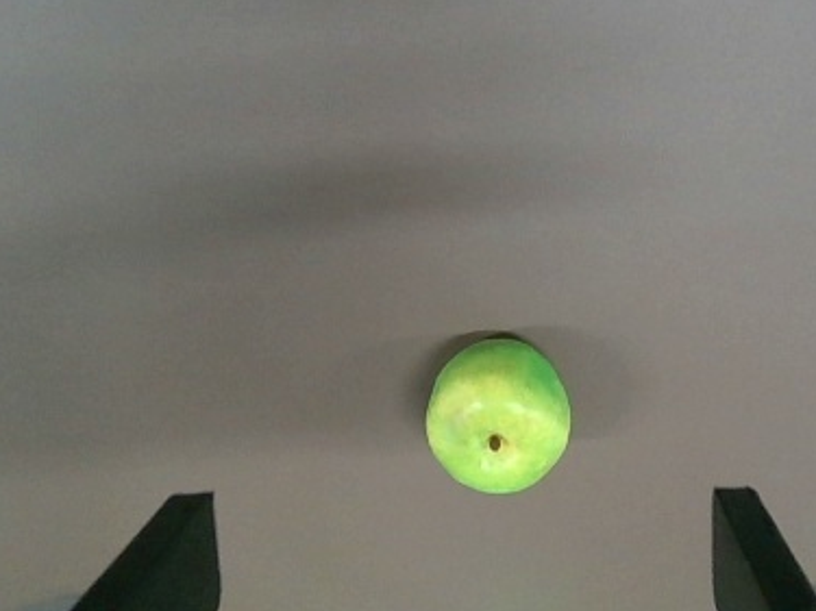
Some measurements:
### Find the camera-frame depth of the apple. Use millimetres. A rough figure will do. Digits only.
450

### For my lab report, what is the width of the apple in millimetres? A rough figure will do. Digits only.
82

